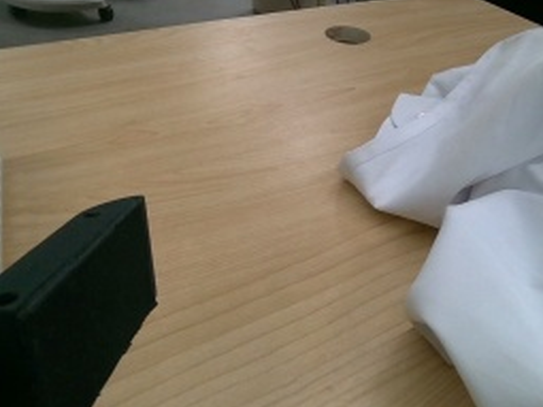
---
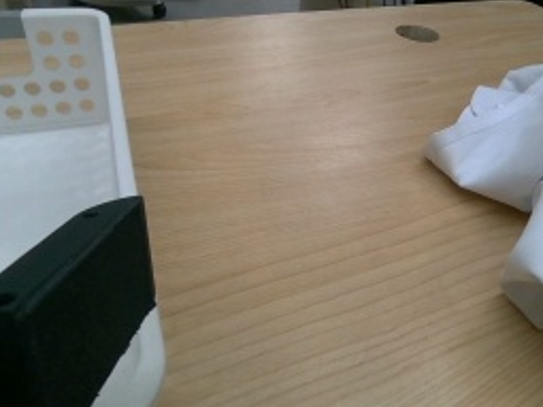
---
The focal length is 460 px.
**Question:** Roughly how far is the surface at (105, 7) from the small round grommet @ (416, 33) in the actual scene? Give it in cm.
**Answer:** 187.0 centimetres

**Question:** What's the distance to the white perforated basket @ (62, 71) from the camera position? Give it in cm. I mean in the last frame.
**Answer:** 29.3 centimetres

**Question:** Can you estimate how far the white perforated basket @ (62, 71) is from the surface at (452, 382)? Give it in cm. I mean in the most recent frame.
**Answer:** 27.7 centimetres

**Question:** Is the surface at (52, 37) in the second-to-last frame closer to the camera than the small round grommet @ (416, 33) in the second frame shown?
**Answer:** Nope

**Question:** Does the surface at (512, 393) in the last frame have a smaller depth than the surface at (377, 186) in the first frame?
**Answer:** Yep

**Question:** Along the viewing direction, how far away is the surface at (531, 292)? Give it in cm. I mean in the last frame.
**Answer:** 20.2 centimetres

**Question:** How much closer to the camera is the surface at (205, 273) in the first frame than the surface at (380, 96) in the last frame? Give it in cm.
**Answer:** 13.6 centimetres

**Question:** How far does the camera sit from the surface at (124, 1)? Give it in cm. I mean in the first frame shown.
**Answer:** 215.1 centimetres

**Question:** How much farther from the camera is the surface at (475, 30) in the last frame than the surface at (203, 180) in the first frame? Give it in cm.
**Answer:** 21.5 centimetres

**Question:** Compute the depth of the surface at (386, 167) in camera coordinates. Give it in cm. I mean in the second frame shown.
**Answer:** 30.2 centimetres

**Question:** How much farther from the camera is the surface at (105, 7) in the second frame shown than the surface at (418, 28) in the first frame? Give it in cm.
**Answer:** 150.8 centimetres

